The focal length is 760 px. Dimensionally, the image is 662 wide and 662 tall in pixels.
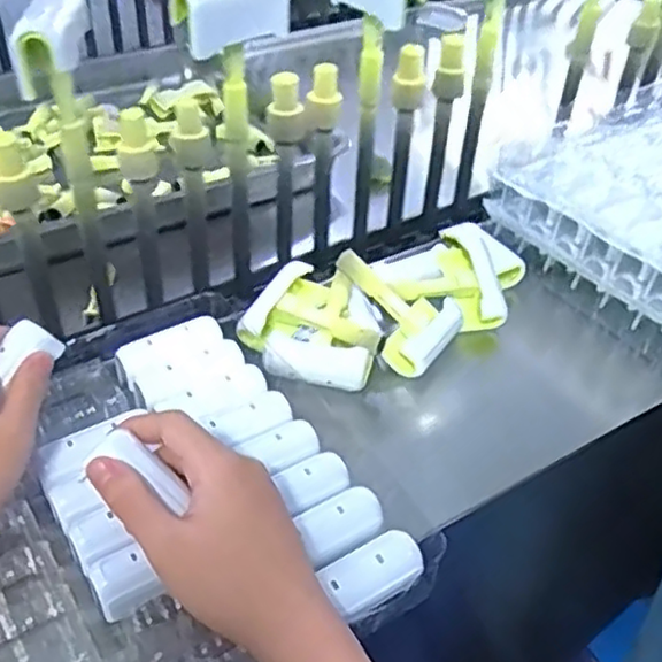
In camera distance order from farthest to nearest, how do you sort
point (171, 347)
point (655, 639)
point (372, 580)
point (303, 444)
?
point (655, 639) > point (171, 347) > point (303, 444) > point (372, 580)

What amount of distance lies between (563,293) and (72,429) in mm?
414

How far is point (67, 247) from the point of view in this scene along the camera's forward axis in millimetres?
656

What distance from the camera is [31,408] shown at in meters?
0.414

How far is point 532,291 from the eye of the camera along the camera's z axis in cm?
66.9

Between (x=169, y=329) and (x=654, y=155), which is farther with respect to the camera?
(x=654, y=155)

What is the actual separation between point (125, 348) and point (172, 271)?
13.6 centimetres

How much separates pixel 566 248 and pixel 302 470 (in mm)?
334

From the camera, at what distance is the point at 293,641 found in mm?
335

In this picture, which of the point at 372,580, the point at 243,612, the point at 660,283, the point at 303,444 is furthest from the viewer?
the point at 660,283

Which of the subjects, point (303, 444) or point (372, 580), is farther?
point (303, 444)

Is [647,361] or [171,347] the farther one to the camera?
[647,361]

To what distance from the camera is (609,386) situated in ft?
2.113

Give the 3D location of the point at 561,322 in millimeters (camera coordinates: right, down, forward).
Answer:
(196, -7, 662)

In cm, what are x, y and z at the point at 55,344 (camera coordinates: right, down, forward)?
(-16.6, 0.8, 45.6)

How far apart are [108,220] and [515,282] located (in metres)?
0.355

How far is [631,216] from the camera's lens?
61.0 cm

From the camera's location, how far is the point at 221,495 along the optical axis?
35.5 cm

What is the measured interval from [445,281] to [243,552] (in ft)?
1.092

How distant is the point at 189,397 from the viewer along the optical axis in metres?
0.483

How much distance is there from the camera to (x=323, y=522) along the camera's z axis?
41.6 cm

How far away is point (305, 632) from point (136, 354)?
254 millimetres

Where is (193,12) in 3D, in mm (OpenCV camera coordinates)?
(-80, -184, 446)
